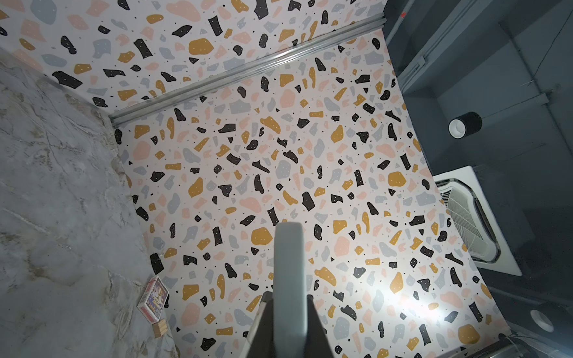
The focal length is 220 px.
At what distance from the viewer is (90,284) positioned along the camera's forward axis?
1.314 ft

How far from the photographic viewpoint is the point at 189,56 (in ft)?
2.04

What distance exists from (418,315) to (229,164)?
2.486 ft

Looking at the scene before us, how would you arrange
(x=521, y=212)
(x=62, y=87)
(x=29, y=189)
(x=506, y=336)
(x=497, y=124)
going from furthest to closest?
(x=497, y=124), (x=521, y=212), (x=506, y=336), (x=62, y=87), (x=29, y=189)

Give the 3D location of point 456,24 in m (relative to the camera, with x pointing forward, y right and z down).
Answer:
(2.016, 1.523, -1.282)

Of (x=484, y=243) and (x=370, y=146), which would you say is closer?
(x=370, y=146)

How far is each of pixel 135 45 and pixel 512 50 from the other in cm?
295.3

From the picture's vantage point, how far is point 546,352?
0.55 meters

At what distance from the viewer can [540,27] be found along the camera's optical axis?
183.7 cm

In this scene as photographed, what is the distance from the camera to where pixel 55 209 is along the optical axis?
1.287 ft

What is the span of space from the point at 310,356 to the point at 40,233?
50.2 centimetres

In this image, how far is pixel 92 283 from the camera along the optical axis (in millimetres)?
405

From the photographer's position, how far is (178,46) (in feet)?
1.91

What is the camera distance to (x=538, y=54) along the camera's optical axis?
1893mm

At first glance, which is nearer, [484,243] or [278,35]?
[278,35]

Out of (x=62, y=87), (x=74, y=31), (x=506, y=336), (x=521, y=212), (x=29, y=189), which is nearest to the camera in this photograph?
(x=29, y=189)

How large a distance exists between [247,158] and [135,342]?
51.3 cm

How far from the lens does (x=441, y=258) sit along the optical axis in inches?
28.54

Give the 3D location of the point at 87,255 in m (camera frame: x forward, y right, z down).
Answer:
(0.417, -0.384, 0.138)

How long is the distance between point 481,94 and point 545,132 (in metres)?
0.65

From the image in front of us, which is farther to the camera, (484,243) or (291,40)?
(484,243)

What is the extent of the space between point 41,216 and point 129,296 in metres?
0.22

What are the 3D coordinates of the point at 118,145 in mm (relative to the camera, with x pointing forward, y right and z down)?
(709, -539, -99)
